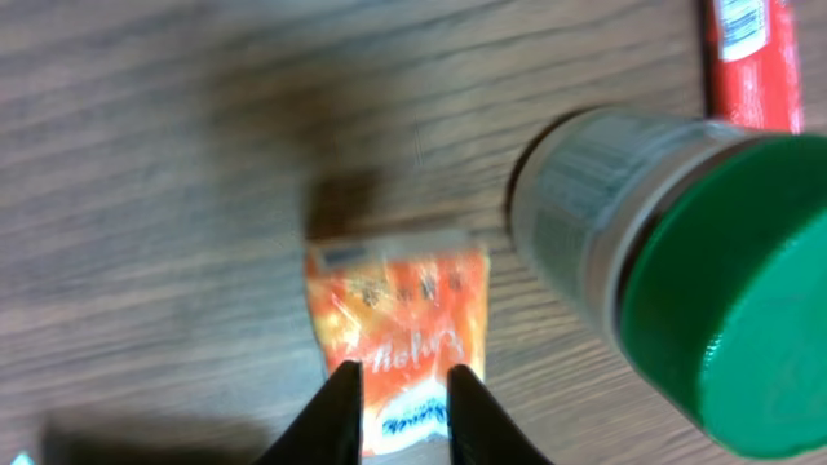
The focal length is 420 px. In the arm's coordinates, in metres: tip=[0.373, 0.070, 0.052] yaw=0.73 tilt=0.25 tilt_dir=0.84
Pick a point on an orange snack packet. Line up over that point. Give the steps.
Orange snack packet: pixel (397, 286)
Spot straight below the gripper: (390, 329)
Gap right in the picture ≈ 0.002 m
Gap up in the picture ≈ 0.013 m
Picture right, in the arm's axes = (cos(yaw), sin(yaw)) = (cos(0.73), sin(0.73)) = (0.745, 0.667)
Picture up, in the arm's axes = (-sin(yaw), cos(yaw)) = (-0.667, 0.745)
Move = gap right · picture right + gap up · picture up = 0.002 · (0.745, 0.667) + 0.013 · (-0.667, 0.745) = (-0.007, 0.011) m
Target = tip + move = (0.373, 0.070) + (-0.007, 0.011) = (0.366, 0.081) m
Length of the move = √((-0.007)² + 0.011²) = 0.013 m
Lined up already (within 0.02 m)? 0.013 < 0.02, so yes
